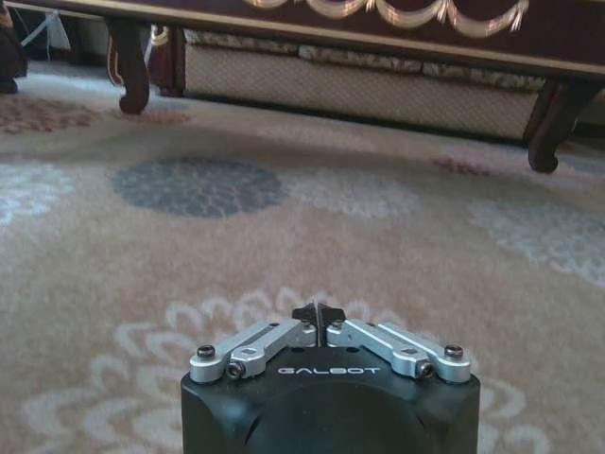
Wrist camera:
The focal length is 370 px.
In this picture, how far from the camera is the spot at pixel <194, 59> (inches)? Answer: 68 inches
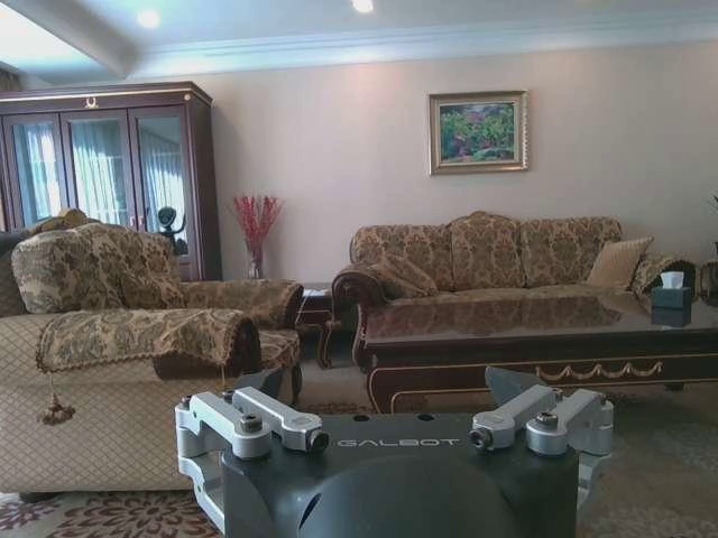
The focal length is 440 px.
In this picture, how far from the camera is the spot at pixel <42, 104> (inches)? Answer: 127 inches
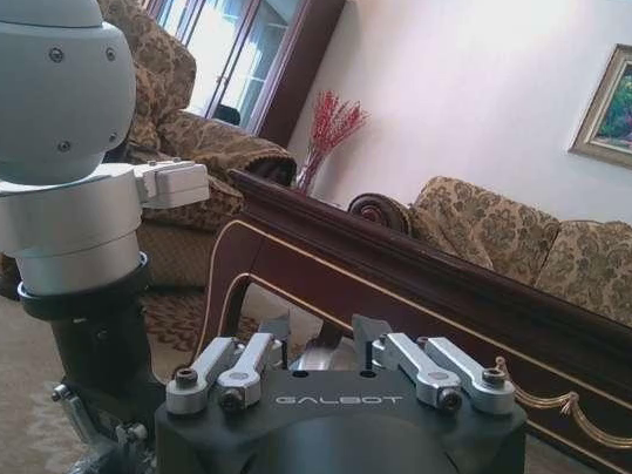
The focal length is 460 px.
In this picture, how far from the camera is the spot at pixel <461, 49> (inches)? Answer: 118 inches
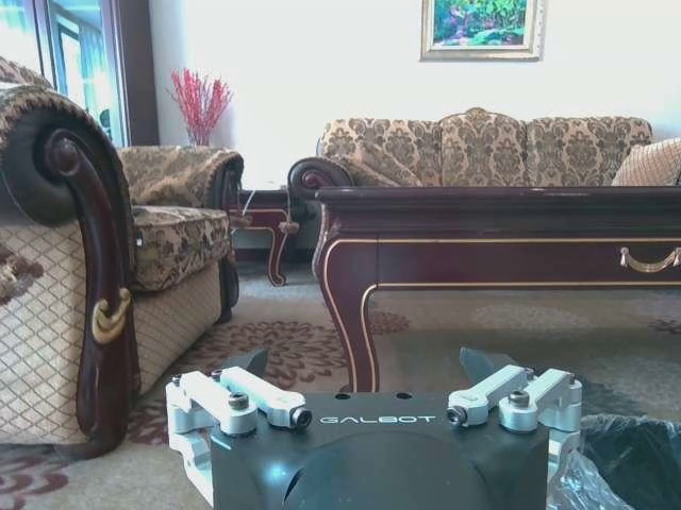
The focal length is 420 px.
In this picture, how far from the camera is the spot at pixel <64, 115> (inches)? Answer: 26 inches
